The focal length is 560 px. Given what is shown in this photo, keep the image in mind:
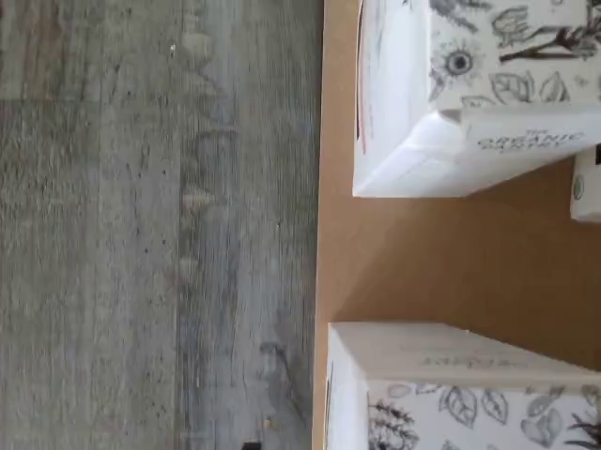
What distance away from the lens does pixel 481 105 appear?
144mm

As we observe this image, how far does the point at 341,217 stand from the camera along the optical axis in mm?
327

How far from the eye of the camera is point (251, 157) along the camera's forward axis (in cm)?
39.7

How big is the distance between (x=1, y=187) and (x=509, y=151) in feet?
1.13

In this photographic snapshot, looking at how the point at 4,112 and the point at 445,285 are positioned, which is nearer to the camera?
the point at 445,285

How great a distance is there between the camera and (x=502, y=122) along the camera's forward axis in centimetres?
14.9

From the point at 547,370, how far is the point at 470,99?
7.4 centimetres

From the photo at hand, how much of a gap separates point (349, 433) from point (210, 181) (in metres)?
0.26

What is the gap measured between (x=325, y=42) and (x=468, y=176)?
0.14 m

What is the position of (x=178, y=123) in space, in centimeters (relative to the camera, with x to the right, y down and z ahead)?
(-9.0, -7.8, 39.5)

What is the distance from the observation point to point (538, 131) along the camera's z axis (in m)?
0.16

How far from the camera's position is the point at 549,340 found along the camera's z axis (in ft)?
1.07

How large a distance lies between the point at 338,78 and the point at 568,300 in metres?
0.18

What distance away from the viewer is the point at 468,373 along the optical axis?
146 mm

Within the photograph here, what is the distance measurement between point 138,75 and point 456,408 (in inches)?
13.28

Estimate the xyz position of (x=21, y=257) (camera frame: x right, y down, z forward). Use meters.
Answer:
(-0.194, 0.015, 0.384)

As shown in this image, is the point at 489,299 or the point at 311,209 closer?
the point at 489,299

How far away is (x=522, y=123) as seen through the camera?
0.15 m

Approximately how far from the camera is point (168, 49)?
39.7cm

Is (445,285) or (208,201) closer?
(445,285)

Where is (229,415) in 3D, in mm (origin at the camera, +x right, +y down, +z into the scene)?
(-54, 123, 387)
